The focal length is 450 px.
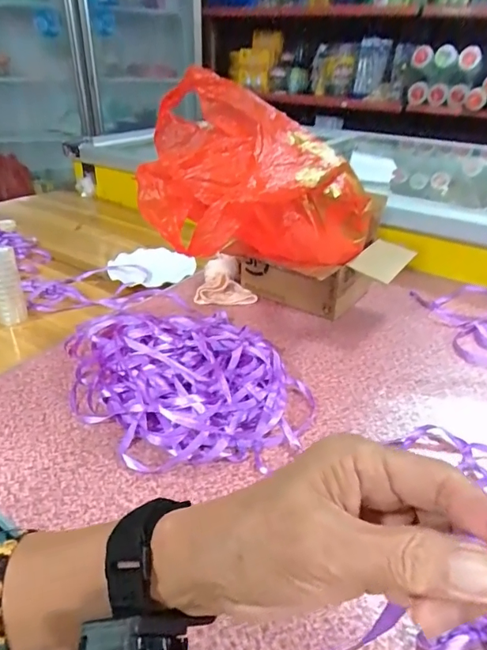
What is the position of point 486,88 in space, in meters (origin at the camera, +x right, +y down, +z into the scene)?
(0.852, -0.829, 1.588)

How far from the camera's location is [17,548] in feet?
0.824

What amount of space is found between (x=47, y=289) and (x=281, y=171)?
559 mm

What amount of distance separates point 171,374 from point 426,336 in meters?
0.417

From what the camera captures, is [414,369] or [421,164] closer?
[414,369]

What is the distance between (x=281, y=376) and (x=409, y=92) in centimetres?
153.2

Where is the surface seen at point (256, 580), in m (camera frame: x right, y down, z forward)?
(0.005, 0.101, 0.179)

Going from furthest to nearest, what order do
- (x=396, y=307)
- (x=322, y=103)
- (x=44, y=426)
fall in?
(x=322, y=103) → (x=396, y=307) → (x=44, y=426)

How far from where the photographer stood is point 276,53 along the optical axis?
1881 millimetres

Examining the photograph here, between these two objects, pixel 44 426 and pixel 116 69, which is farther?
pixel 116 69

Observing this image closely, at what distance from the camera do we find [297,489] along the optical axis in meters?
0.186

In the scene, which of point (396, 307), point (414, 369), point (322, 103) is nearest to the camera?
point (414, 369)

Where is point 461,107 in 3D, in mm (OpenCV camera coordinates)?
(830, -830, 1729)

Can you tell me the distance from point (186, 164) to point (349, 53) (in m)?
1.619

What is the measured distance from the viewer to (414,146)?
174.6 centimetres

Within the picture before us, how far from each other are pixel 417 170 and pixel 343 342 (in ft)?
4.531

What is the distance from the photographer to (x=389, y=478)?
7.24 inches

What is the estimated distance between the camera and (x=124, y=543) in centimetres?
21.5

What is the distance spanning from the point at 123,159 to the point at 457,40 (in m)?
1.194

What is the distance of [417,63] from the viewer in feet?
5.366

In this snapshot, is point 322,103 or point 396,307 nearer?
point 396,307

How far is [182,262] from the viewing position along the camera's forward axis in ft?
3.211

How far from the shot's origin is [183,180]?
54.0 cm
